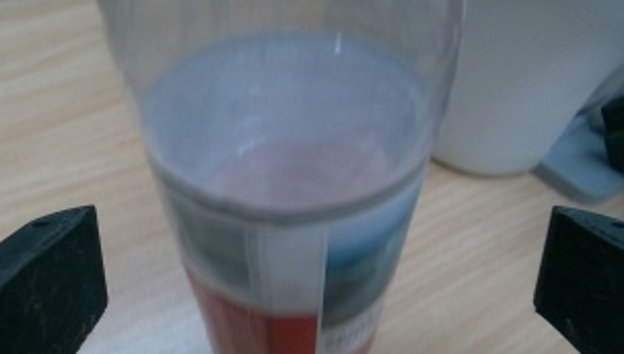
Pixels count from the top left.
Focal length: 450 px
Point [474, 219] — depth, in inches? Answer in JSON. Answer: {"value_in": 10}
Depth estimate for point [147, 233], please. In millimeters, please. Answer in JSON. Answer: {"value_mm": 221}
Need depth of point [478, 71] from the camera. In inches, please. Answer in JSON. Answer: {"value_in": 9}
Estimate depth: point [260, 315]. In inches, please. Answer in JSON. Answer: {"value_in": 4}
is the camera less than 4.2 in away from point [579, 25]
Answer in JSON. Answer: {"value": false}
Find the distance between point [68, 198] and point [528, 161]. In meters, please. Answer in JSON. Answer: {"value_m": 0.25}
